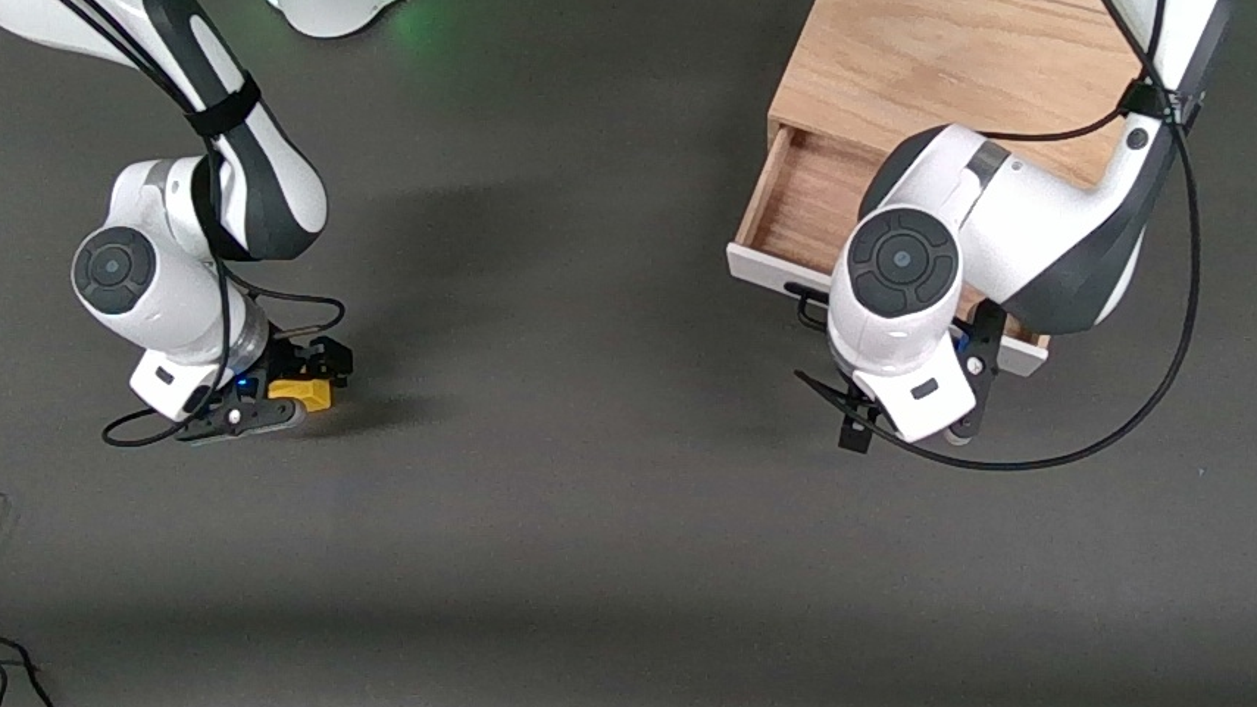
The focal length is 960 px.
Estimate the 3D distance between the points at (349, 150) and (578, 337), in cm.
39.1
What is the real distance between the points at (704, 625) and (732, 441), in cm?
19.5
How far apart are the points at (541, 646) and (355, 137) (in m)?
0.67
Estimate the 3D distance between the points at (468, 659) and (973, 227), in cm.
69.1
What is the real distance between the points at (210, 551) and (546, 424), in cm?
38.0
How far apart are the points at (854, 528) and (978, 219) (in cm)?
48.7
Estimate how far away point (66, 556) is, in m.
1.04
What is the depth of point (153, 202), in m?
0.80
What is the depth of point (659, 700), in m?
0.97
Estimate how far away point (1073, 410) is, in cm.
105.2
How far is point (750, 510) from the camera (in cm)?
103.3
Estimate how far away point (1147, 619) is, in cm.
97.3
